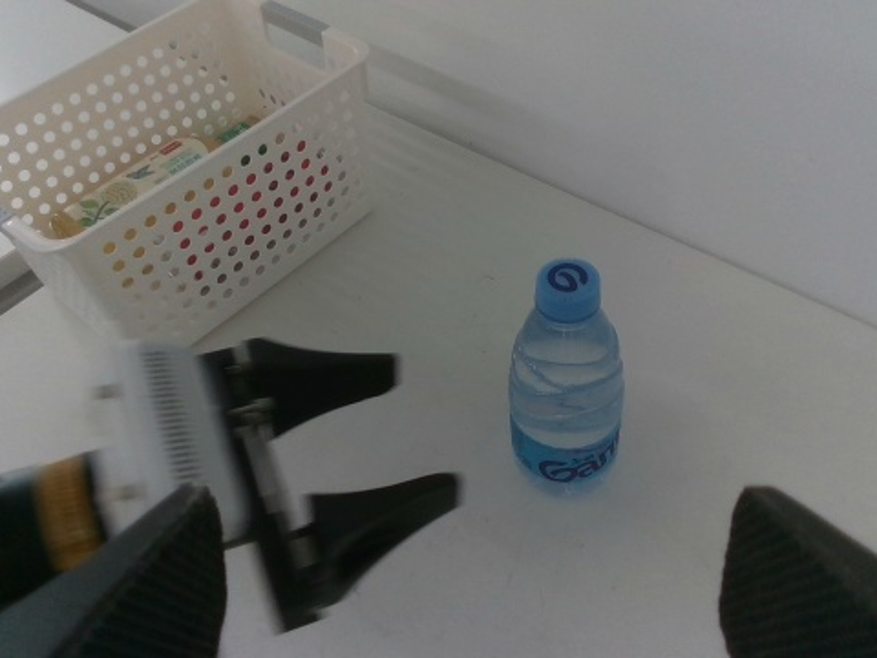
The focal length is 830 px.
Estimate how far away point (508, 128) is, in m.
0.72
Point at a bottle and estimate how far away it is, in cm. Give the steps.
Pixel: (565, 357)
Opposite edges: (510, 377), (622, 377)
Apparent size = 622 - 510 = 112 px
Real size ~ 6.0 cm
Distance from the camera = focal length * real size / apparent size = 830 * 6.0 / 112 = 44.5 cm
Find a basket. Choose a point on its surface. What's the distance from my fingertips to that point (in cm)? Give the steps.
Where the fingertips would meet: at (475, 547), depth ~ 11.9 cm
Basket: at (156, 275), depth ~ 55.0 cm
Ahead = object depth - fingertip depth = 55.0 - 11.9 = 43.1 cm
Right of the fingertips ~ -18.8 cm
Down from the fingertips ~ -6.6 cm
Distance = sqrt(ahead**2 + right**2 + down**2) = sqrt(43.1**2 + (-18.8)**2 + (-6.6)**2) = 47.5 cm
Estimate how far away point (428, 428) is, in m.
0.56
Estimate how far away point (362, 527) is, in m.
0.33
